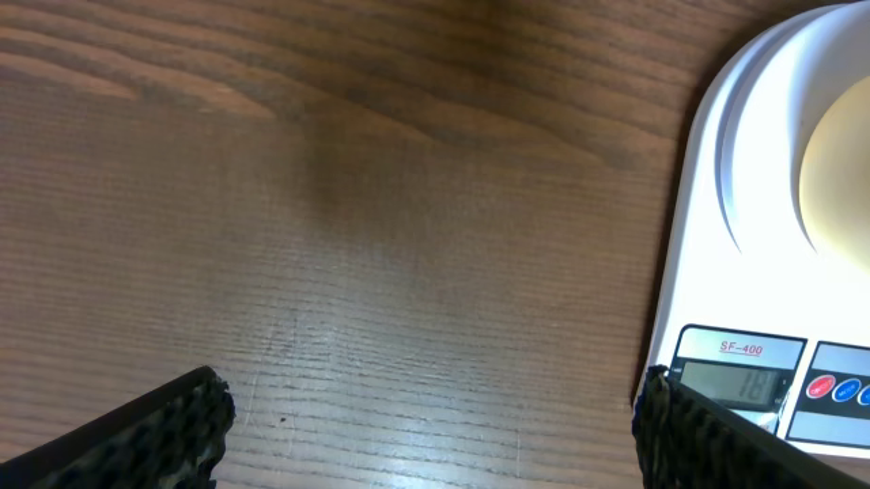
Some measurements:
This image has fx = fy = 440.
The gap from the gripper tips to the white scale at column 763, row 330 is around 19.8cm.
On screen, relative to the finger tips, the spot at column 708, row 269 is higher.
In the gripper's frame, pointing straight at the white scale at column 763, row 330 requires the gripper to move down.
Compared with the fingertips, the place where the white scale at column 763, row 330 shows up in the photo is higher.
